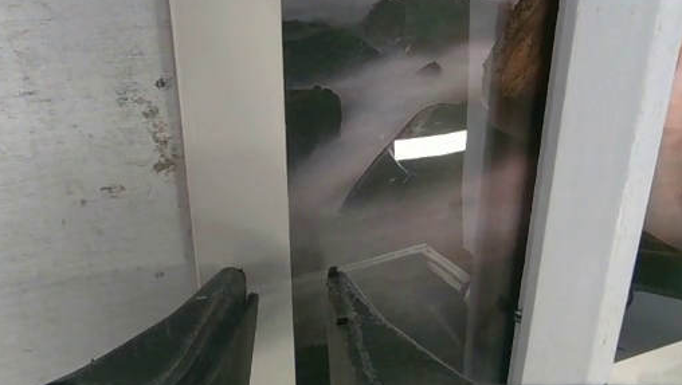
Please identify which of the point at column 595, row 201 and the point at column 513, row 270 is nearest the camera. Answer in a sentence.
I'd say the point at column 595, row 201.
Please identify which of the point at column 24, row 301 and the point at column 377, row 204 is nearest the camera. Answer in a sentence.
I'd say the point at column 24, row 301.
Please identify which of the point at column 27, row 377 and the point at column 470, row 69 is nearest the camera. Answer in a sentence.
I'd say the point at column 27, row 377.
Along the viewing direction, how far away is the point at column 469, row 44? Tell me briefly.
Looks like 0.161m.
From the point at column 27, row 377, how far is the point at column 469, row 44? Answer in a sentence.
It comes to 0.143m.
